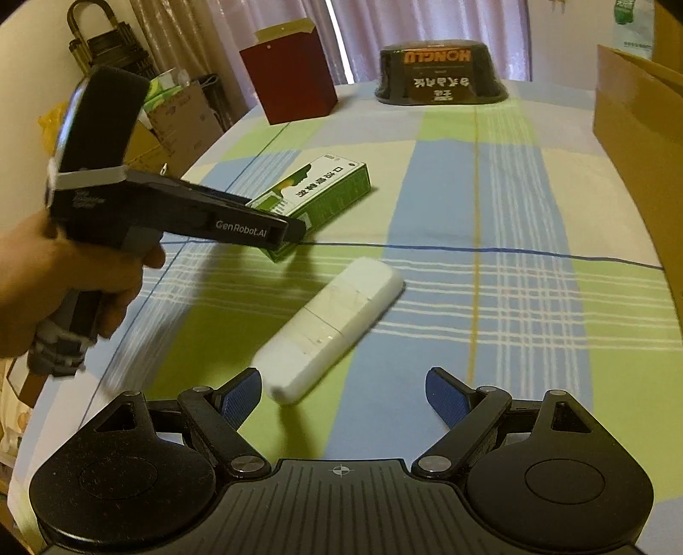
**Depth estimate for the spot at pixel 439,451, please. [meters] Round it. Return JSON.**
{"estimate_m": 0.06}

**Give me the difference in range between the spot at pixel 267,392 and the spot at pixel 119,180, the first being farther. [meters] Round it. Return JSON.**
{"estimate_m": 0.06}

**How far from the camera would you say the spot at pixel 380,102 is? [meters] Round it. Return JSON.**
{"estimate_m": 0.42}

**what is distance between the spot at pixel 380,102 and the spot at pixel 537,366
[meters] Round it. Return JSON.**
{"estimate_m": 0.44}

**From the camera's point of view, which is nearer: the spot at pixel 537,366 or the spot at pixel 75,235? Return JSON.**
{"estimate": "spot at pixel 75,235"}

**What depth does the camera see the spot at pixel 258,131 at? [meters] Round it. Return JSON.**
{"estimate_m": 0.46}

